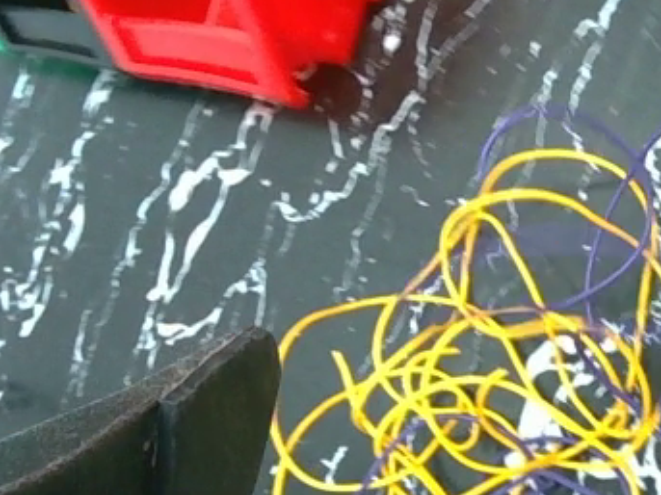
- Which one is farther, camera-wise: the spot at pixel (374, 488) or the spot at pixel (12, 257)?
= spot at pixel (12, 257)
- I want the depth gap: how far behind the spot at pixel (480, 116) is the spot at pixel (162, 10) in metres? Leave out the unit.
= 0.106
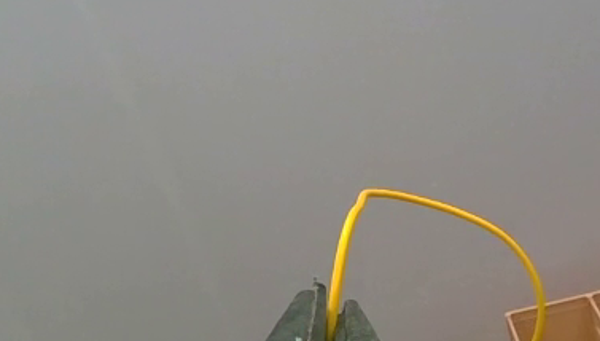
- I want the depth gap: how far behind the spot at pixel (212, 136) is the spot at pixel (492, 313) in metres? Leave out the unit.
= 0.098
